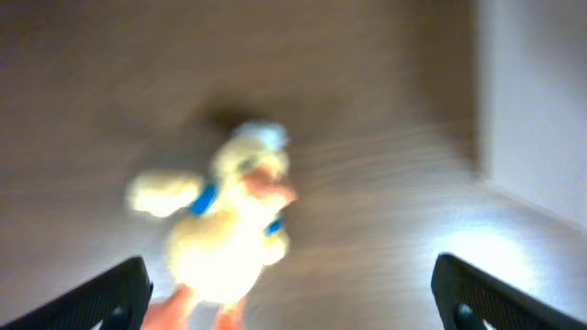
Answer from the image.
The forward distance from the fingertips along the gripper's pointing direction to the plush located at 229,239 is 77 millimeters.
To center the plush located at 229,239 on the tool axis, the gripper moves 40 millimeters to the left and 52 millimeters down.
